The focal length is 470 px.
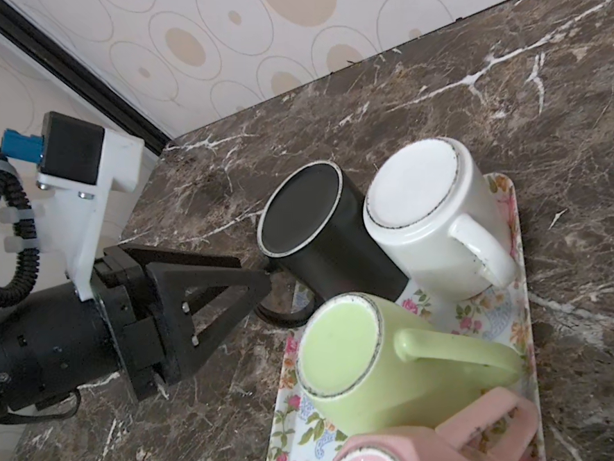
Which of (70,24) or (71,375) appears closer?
(71,375)

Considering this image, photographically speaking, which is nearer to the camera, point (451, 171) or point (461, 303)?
point (451, 171)

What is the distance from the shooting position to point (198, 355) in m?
0.30

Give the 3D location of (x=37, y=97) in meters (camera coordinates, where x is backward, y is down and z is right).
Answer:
(-0.856, -0.183, -0.403)

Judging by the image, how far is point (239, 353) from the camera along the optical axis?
475 mm

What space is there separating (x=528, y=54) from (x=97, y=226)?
1.236 ft

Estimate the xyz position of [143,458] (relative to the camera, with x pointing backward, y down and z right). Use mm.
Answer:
(-488, 216, -159)

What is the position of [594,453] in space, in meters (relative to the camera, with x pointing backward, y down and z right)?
(-0.219, 0.114, 0.158)

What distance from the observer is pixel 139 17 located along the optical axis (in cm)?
75.6

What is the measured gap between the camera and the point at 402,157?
0.32m

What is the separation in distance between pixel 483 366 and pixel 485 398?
30mm

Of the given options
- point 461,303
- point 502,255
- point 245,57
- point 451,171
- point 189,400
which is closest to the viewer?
point 502,255

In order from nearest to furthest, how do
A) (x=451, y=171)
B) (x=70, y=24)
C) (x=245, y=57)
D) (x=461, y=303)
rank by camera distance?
1. (x=451, y=171)
2. (x=461, y=303)
3. (x=245, y=57)
4. (x=70, y=24)

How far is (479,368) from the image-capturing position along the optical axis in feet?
0.81

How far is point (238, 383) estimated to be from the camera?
17.72 inches

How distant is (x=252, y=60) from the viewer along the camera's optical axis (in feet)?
2.43

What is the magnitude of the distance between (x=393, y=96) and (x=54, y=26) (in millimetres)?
567

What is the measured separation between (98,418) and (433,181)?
49.3 cm

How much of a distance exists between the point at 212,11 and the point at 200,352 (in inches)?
20.72

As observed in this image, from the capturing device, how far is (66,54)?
85.7cm

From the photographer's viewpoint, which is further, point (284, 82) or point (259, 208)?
point (284, 82)

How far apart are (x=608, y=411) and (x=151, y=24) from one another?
74.3 centimetres

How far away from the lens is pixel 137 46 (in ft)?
2.63
